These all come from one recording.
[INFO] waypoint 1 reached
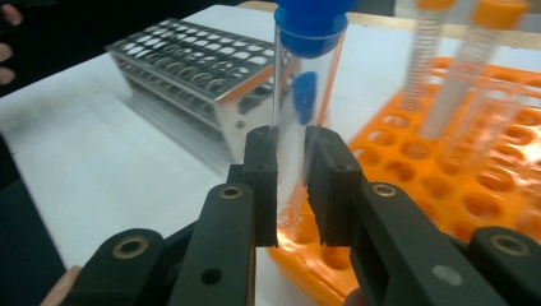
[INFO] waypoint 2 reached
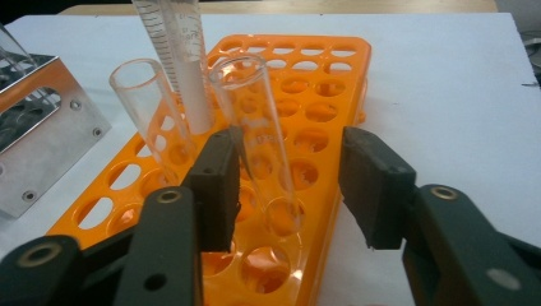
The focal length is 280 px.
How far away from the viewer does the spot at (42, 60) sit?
The photo places the spot at (42, 60) at a depth of 8.1 in.

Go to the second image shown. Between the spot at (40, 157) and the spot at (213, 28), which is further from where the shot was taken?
Between the spot at (213, 28) and the spot at (40, 157), the greater distance from the camera belongs to the spot at (213, 28).

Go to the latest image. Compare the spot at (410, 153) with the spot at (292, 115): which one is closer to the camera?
Looking at the spot at (410, 153) and the spot at (292, 115), the camera sits closer to the spot at (292, 115).

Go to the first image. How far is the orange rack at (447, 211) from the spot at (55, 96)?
In the real scene, the orange rack at (447, 211) and the spot at (55, 96) are separated by 21.1 in, point to point.

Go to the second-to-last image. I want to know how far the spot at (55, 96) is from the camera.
The depth of the spot at (55, 96) is 17.2 in.

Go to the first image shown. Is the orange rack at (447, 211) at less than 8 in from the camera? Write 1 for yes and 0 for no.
1

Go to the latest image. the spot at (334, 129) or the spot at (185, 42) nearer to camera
Of the spot at (334, 129) and the spot at (185, 42), the one in front from the camera's view is the spot at (185, 42).

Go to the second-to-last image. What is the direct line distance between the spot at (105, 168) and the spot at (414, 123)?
The real-world distance between the spot at (105, 168) and the spot at (414, 123) is approximately 11.7 in.

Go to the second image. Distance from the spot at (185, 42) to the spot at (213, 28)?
distance from the spot at (213, 28) to the spot at (185, 42) is roughly 10.9 in

